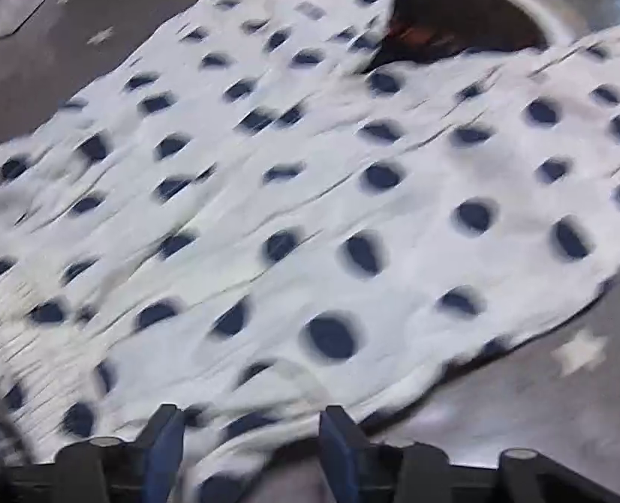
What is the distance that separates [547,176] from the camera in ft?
0.908

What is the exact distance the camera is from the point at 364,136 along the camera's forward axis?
1.016 feet

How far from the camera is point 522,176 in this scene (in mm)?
279

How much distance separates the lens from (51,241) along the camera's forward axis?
0.927 ft

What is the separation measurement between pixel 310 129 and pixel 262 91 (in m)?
0.054

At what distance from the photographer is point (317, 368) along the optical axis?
0.220 m

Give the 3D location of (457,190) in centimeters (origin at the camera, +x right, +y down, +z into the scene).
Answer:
(7.5, -3.2, 27.7)

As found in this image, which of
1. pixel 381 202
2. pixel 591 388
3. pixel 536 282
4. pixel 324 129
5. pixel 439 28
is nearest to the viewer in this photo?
pixel 591 388

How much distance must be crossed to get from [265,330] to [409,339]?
60mm

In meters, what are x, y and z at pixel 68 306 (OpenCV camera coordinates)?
(-0.116, 0.026, 0.251)

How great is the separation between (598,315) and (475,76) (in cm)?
18.1

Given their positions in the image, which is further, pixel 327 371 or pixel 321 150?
pixel 321 150

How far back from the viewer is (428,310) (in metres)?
0.234

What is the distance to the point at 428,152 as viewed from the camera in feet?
0.970

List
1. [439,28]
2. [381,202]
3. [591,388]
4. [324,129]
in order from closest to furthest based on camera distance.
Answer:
[591,388] < [381,202] < [324,129] < [439,28]

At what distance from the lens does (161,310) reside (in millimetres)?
245

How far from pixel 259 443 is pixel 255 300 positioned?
0.068m

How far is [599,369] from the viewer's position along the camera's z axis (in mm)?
206

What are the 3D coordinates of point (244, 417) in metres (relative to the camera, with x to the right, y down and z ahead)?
(-0.025, 0.064, 0.207)

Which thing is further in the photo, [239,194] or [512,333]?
[239,194]

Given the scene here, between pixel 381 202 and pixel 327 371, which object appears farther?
pixel 381 202

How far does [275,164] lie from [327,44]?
5.11 inches

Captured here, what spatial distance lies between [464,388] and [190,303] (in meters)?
0.124
